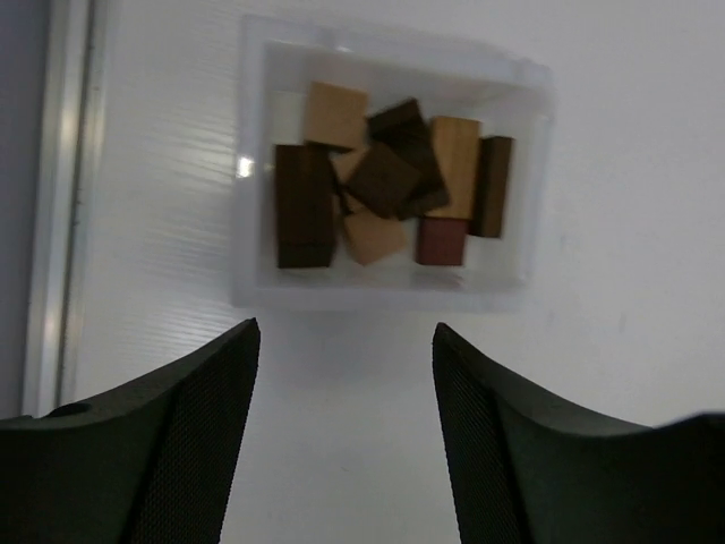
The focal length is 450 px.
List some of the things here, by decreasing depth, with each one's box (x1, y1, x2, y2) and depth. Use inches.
clear plastic bin: [232, 16, 555, 312]; 11.1 in
dark brown wooden block: [416, 218, 468, 266]; 10.8 in
light wooden block: [343, 211, 407, 265]; 10.3 in
light wooden block: [426, 117, 480, 220]; 10.3 in
dark brown wooden block: [469, 136, 514, 238]; 10.1 in
light wooden block: [331, 146, 369, 213]; 9.5 in
dark brown wooden block: [274, 145, 335, 269]; 9.4 in
dark brown wooden block: [368, 100, 450, 219]; 9.4 in
light wooden block: [304, 82, 368, 151]; 9.3 in
dark brown wooden block: [344, 142, 420, 219]; 9.2 in

